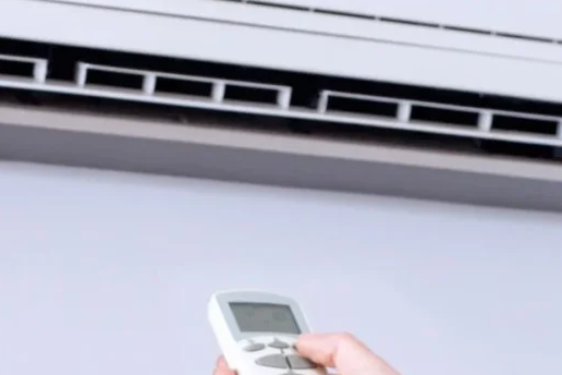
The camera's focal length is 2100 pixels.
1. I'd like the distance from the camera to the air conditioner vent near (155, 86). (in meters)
1.454 meters
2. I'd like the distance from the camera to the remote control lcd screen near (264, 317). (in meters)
1.226 meters
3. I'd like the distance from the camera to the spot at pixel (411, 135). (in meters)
1.538 meters
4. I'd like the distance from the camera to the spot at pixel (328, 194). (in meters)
1.560 meters
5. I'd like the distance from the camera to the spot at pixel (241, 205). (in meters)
1.527 meters
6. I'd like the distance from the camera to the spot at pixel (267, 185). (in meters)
1.545 meters
